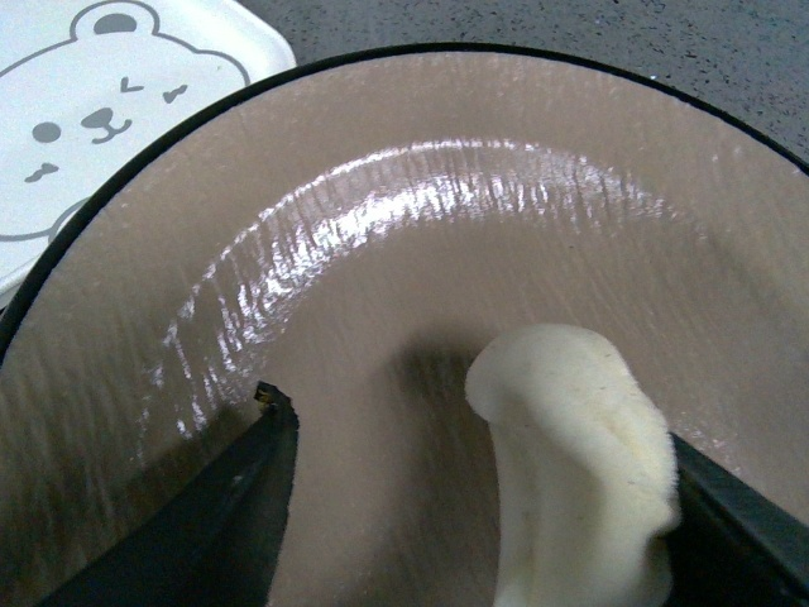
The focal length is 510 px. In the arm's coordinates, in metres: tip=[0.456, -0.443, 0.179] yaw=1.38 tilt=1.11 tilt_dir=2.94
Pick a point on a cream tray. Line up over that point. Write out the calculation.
Cream tray: at (115, 114)
Where the gripper would land: (440, 442)
Gap right in the image ≈ -0.116 m
Gap up in the image ≈ 0.125 m
Image right, in the arm's axes = (cos(yaw), sin(yaw)) = (cos(1.38), sin(1.38)) = (0.190, 0.982)
Image up, in the arm's axes = (-sin(yaw), cos(yaw)) = (-0.982, 0.190)
Move = gap right × image right + gap up × image up = -0.116 × (0.190, 0.982) + 0.125 × (-0.982, 0.190) = (-0.145, -0.090) m
New position = tip + move = (0.456, -0.443) + (-0.145, -0.090) = (0.311, -0.533) m
Length of the move = √((-0.145)² + (-0.090)²) = 0.171 m
Lined up before moving (within 0.02 m)? 0.171 ≥ 0.02, so no
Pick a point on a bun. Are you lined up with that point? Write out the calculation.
Bun: at (575, 469)
Where the gripper would land: (440, 442)
Gap right in the image ≈ 0.016 m
Gap up in the image ≈ -0.016 m
Image right, in the arm's axes = (cos(yaw), sin(yaw)) = (cos(1.38), sin(1.38)) = (0.190, 0.982)
Image up, in the arm's axes = (-sin(yaw), cos(yaw)) = (-0.982, 0.190)
Move = gap right × image right + gap up × image up = 0.016 × (0.190, 0.982) + (-0.016) × (-0.982, 0.190) = (0.019, 0.013) m
New position = tip + move = (0.456, -0.443) + (0.019, 0.013) = (0.475, -0.430) m
Length of the move = √(0.019² + 0.013²) = 0.023 m
Lined up (within 0.02 m)? 0.023 ≥ 0.02, so no
